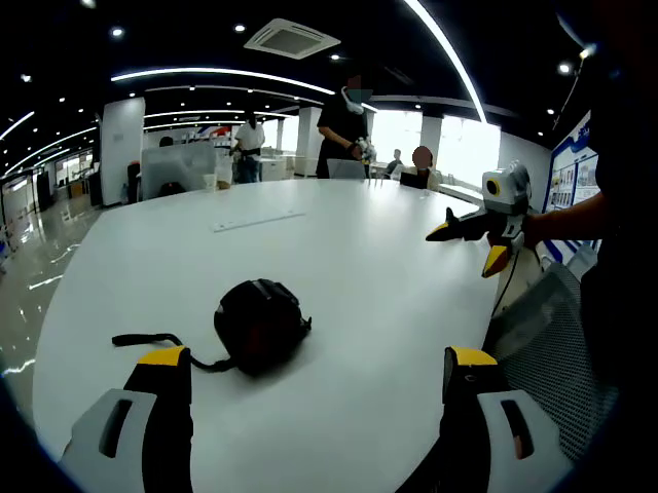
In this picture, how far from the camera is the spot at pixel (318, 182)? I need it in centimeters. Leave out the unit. 133.6
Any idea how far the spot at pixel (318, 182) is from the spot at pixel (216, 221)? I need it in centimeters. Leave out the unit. 88.5
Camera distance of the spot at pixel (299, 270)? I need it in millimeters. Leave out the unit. 386
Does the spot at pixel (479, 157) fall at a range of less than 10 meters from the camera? Yes.
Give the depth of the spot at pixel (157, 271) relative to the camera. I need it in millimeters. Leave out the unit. 319
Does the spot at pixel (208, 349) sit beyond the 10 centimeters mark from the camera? Yes.
